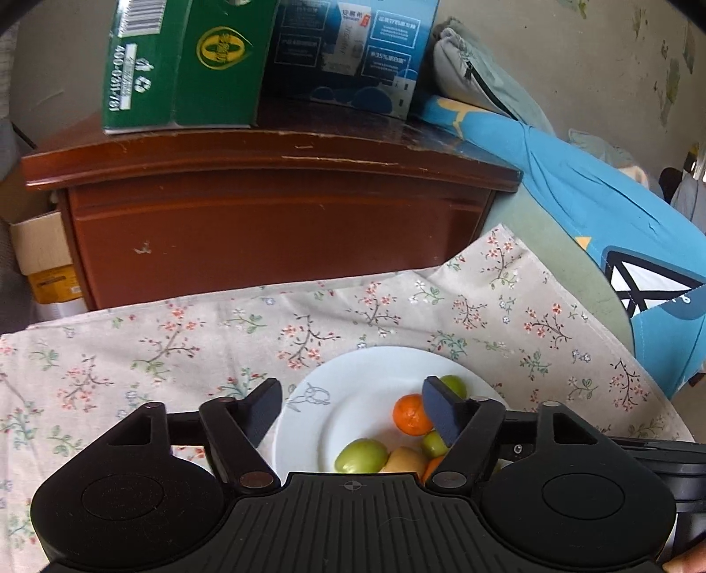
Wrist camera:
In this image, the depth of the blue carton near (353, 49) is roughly 369 millimeters.
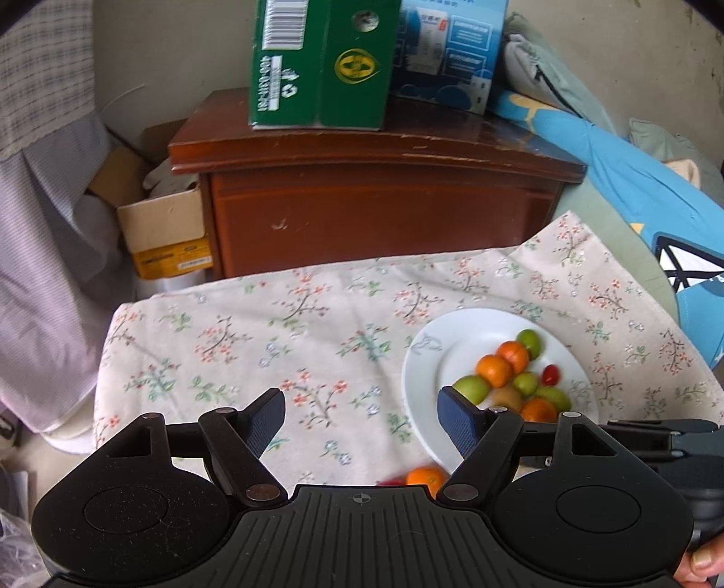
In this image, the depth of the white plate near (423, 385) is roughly 281 millimeters.
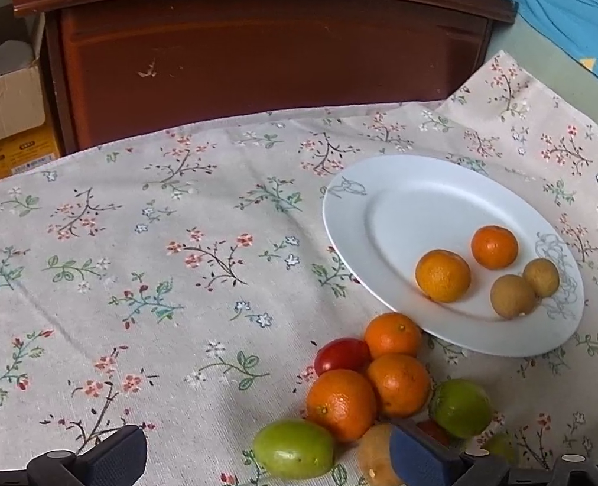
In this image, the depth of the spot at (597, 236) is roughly 370 millimeters.
